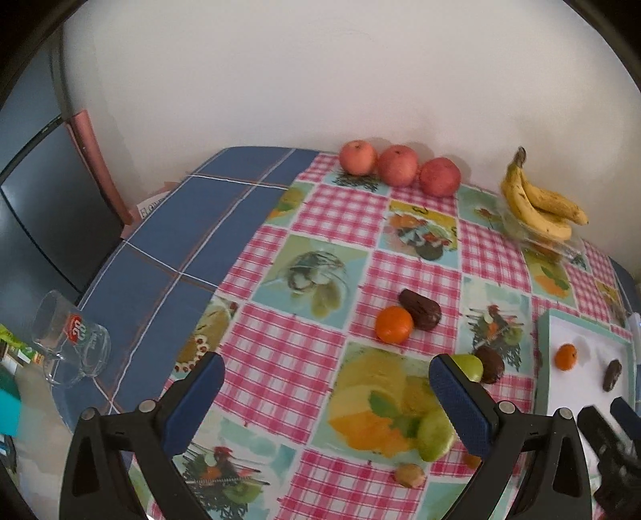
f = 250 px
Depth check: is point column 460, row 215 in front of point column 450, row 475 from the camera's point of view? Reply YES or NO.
NO

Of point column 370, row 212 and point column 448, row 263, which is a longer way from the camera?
point column 370, row 212

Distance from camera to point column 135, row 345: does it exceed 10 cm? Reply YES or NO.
YES

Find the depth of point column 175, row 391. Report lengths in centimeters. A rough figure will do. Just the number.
7

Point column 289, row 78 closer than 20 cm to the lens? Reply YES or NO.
NO

